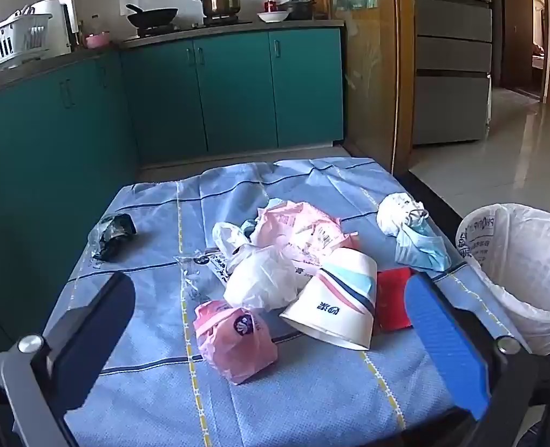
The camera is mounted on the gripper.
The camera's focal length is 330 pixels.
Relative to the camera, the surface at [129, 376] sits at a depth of 11.0 inches.
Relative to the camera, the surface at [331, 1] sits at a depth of 67.3 inches.
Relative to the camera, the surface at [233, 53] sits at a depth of 63.6 inches.
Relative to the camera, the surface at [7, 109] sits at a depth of 23.7 inches.
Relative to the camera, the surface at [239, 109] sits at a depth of 70.6 inches.
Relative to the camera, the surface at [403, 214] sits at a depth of 15.7 inches.
